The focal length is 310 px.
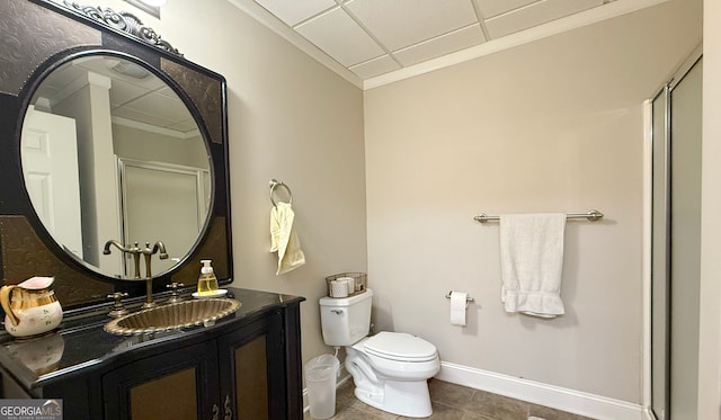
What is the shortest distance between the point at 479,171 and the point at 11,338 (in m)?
2.31

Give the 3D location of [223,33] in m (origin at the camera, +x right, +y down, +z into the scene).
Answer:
(-0.69, -0.90, 1.59)

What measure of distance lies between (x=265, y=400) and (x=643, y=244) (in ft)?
6.77

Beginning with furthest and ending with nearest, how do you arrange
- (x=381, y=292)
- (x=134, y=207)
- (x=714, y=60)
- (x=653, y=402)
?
(x=381, y=292) → (x=653, y=402) → (x=134, y=207) → (x=714, y=60)

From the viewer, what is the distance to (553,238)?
191 cm

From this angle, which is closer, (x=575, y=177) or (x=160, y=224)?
(x=160, y=224)

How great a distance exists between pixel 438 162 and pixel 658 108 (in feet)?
3.98

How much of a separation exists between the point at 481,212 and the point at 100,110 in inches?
82.8

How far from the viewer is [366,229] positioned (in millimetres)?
2646

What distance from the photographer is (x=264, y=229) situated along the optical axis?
1767mm

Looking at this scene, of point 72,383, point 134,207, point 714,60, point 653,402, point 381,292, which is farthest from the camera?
point 381,292

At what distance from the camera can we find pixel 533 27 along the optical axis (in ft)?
6.53

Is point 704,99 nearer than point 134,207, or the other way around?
point 704,99

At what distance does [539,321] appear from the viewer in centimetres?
201

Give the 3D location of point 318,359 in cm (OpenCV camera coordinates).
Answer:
(-28, 99, 206)

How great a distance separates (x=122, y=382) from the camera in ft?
2.51

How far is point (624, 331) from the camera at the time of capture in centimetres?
180

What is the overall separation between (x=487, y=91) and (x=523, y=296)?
4.54 ft

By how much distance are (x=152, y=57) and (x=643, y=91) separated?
8.10 feet

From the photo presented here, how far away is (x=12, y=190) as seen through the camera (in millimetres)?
941

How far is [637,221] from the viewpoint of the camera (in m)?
1.76

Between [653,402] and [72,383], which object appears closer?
[72,383]

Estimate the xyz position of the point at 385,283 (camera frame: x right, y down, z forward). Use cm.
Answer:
(21, 60, 255)
